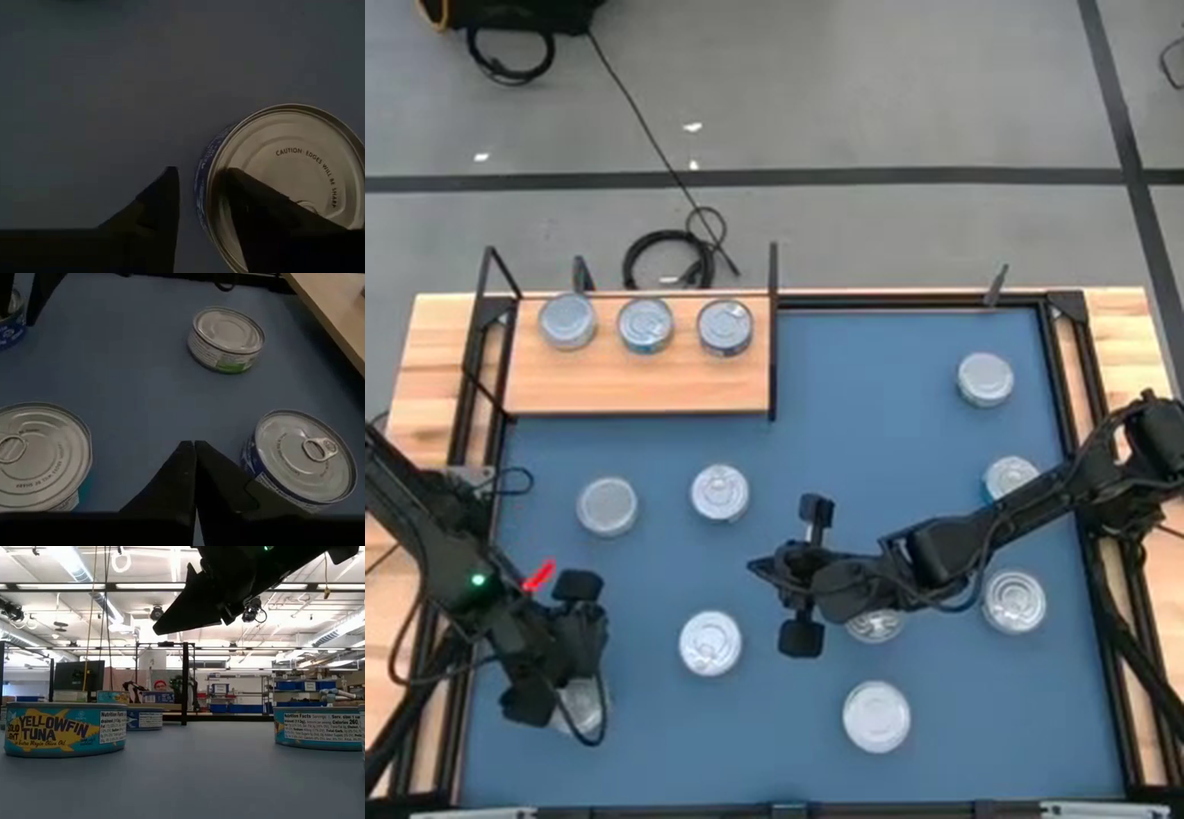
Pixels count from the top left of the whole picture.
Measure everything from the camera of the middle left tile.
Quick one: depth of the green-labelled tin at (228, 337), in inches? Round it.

About 12 inches.

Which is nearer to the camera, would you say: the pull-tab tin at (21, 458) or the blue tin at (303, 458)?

The pull-tab tin, it seems.

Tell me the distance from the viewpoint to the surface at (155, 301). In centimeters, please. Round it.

Approximately 39 centimeters.

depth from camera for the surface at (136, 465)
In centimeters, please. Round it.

Roughly 23 centimeters.

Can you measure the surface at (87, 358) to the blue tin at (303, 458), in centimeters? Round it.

roughly 22 centimeters

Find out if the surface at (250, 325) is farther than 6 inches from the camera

Yes

